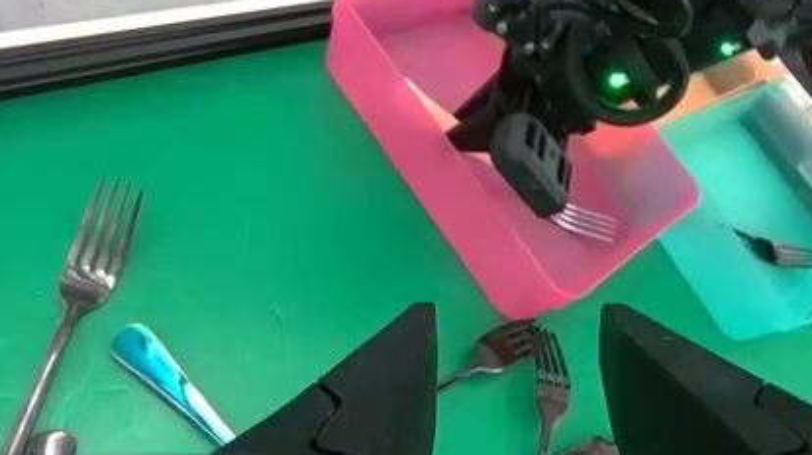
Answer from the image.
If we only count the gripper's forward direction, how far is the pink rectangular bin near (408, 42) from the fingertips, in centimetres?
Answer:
42.2 centimetres along the approach axis.
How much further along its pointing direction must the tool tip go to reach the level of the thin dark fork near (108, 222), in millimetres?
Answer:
212 millimetres more.
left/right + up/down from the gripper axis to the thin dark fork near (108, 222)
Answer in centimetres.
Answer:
The gripper should go 19.5 centimetres left and 5.7 centimetres down.
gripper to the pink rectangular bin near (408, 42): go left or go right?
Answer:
I'd say left.
